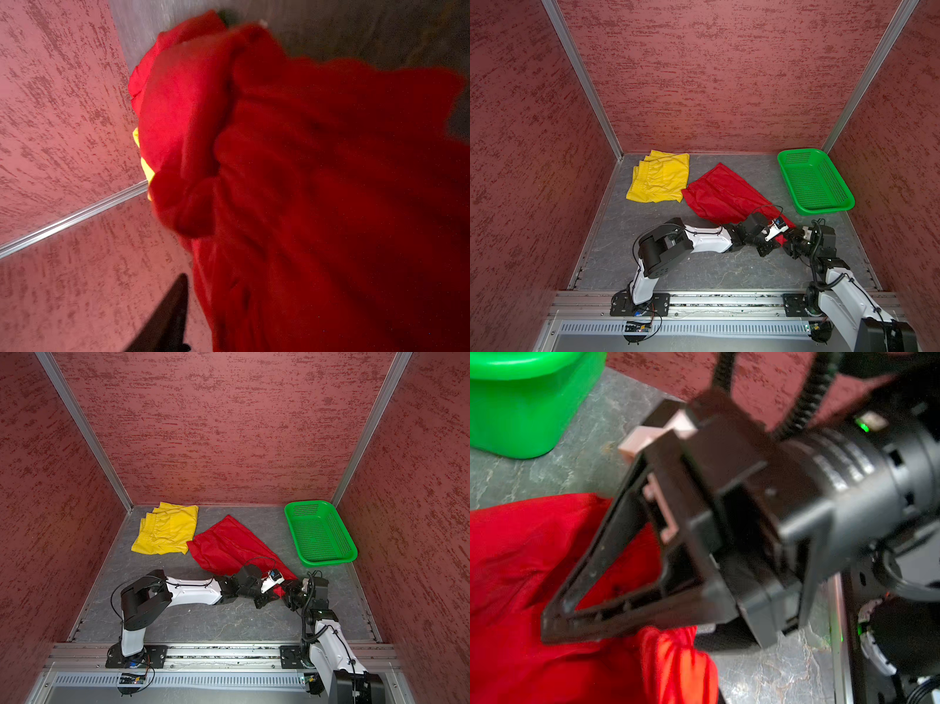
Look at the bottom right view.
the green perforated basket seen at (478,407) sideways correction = left: 14.6 centimeters
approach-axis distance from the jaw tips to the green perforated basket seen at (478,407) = 13.8 centimeters
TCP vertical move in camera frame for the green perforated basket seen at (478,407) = up
